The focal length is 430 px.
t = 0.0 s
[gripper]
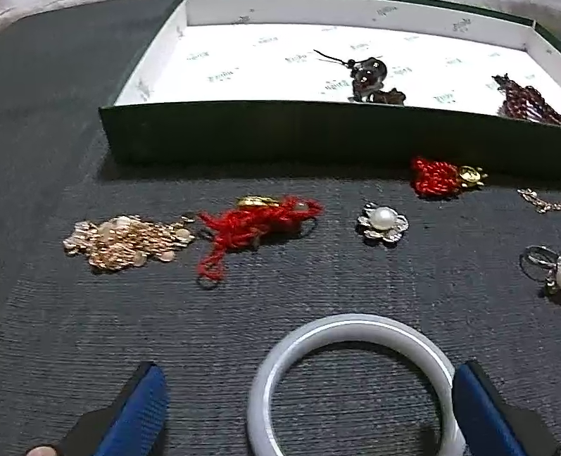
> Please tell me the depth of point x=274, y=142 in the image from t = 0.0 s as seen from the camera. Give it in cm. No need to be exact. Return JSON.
{"result_cm": 20}
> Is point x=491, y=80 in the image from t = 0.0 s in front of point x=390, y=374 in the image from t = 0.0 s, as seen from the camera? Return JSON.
{"result": false}
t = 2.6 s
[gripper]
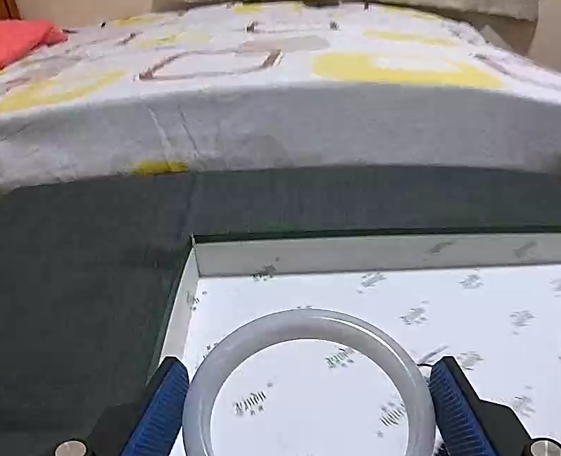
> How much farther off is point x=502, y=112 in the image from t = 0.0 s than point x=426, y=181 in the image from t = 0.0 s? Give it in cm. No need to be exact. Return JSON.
{"result_cm": 6}
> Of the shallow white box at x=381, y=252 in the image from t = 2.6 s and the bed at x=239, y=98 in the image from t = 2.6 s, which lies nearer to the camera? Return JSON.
{"result": "shallow white box"}
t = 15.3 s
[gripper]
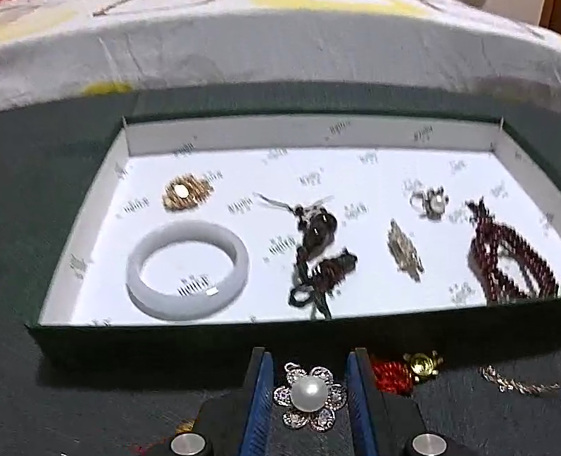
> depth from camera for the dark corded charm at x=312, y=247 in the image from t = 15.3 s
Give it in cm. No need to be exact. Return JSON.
{"result_cm": 25}
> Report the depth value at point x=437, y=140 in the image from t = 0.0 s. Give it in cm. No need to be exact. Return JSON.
{"result_cm": 20}
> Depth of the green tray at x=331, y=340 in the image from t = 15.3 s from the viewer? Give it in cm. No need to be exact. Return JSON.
{"result_cm": 18}
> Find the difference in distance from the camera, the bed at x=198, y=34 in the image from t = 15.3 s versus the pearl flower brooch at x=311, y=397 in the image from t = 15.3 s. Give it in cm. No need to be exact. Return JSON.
{"result_cm": 41}
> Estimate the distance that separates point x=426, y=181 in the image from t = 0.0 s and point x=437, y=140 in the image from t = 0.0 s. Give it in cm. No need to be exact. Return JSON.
{"result_cm": 2}
